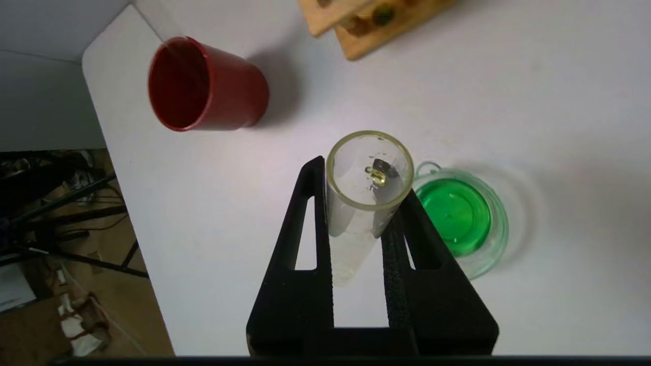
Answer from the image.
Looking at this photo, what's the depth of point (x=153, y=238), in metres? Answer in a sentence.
The estimated depth of point (x=153, y=238) from the camera is 0.466 metres.

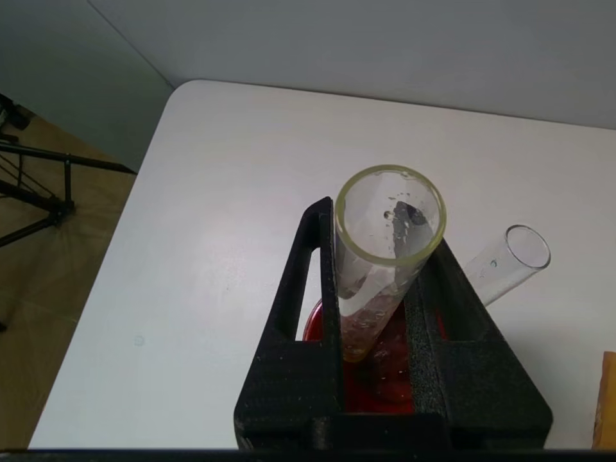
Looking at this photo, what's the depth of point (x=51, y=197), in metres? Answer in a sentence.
The estimated depth of point (x=51, y=197) from the camera is 1.409 metres.

